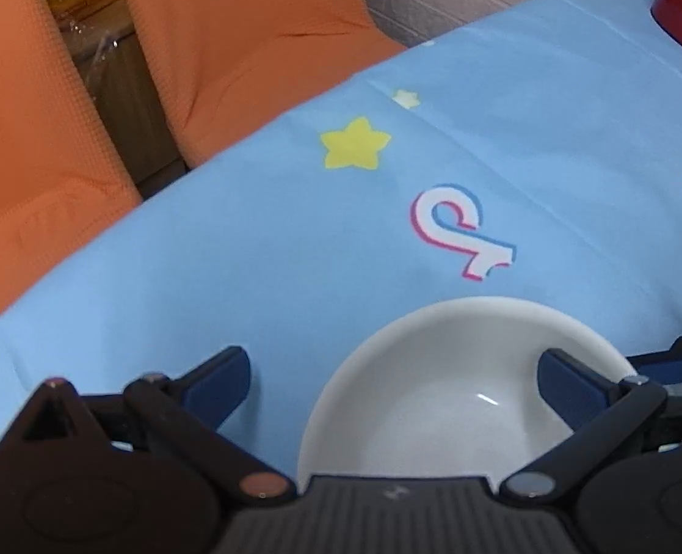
<question>Please verify whether the lens is less than 6.7 cm from the white bowl at <447, 385>. Return JSON.</question>
<answer>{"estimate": false}</answer>
<question>Which is nearest the camera out of the surface at <601, 331> and the surface at <381, 180>? Return JSON.</question>
<answer>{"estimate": "surface at <601, 331>"}</answer>
<question>Between the blue tablecloth at <508, 129> and the surface at <486, 267>, which is further from where the shot was taken? Return JSON.</question>
<answer>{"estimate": "blue tablecloth at <508, 129>"}</answer>
<question>Work out which of the surface at <176, 416> and the surface at <355, 526> is closer to the camera. Return JSON.</question>
<answer>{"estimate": "surface at <355, 526>"}</answer>
<question>Say whether the surface at <417, 235> is located less than 42 cm from the camera that shot this. Return JSON.</question>
<answer>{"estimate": true}</answer>
